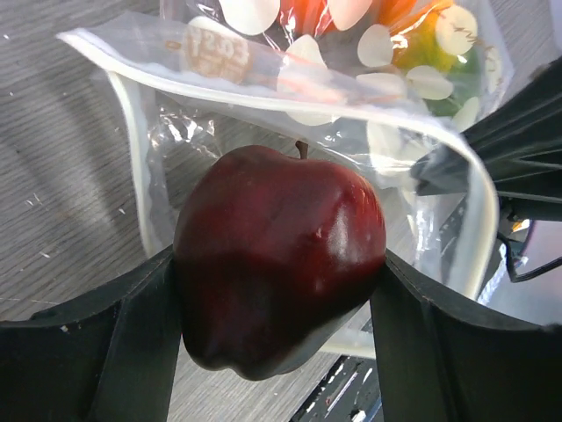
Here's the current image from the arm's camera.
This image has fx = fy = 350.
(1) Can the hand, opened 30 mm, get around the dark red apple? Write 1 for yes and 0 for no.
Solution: 0
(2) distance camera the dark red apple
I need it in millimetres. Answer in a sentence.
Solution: That's 98 mm.
